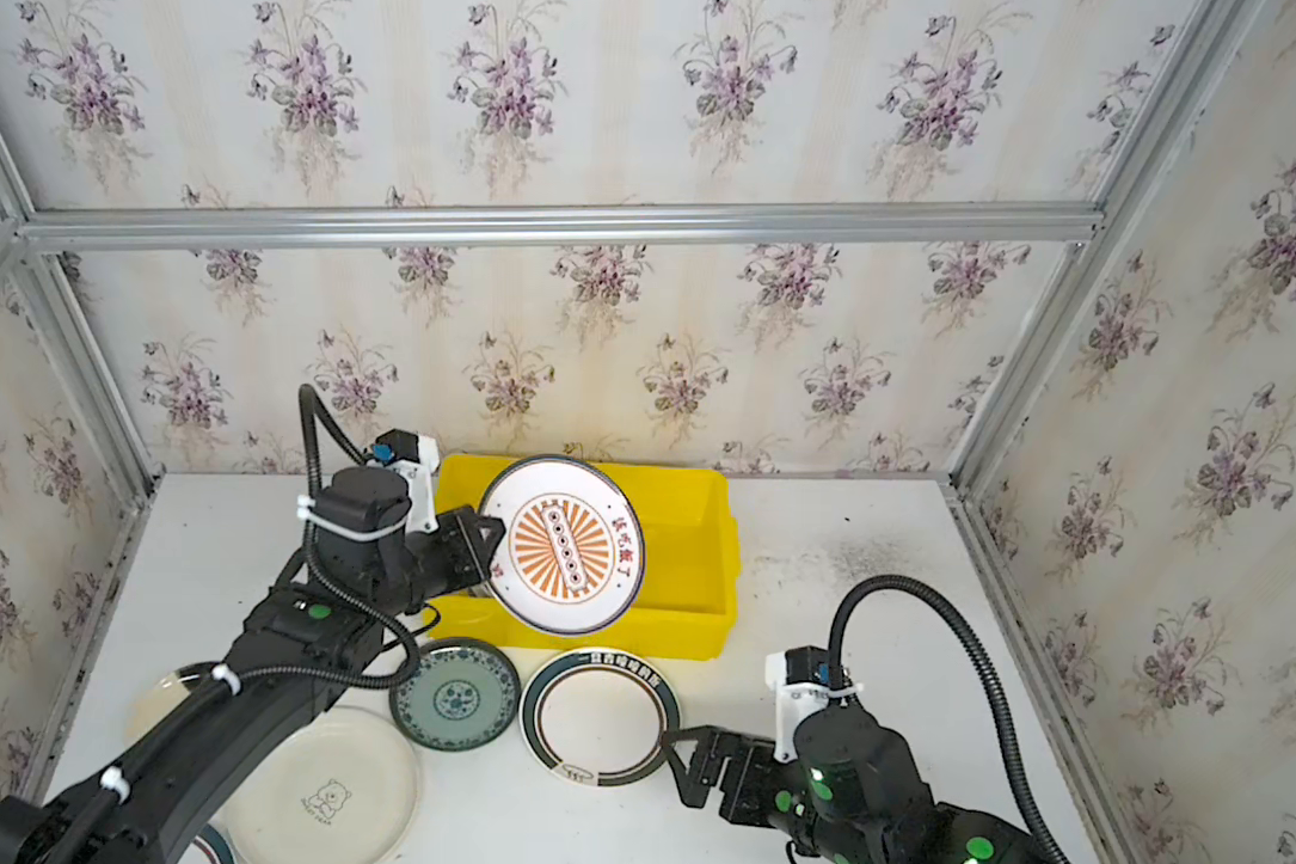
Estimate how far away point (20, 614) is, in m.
0.994
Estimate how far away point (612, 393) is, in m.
1.194
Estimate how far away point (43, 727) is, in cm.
102.5
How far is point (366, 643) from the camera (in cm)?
62.0
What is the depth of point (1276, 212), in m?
0.802
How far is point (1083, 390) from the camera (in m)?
1.055
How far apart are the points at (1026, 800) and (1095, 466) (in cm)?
69.2
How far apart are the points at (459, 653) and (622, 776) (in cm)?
24.1
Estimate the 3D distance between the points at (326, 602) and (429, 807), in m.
0.377
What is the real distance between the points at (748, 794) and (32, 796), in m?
0.789
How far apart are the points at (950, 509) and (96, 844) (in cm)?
116.1
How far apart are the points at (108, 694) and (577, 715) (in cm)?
54.6
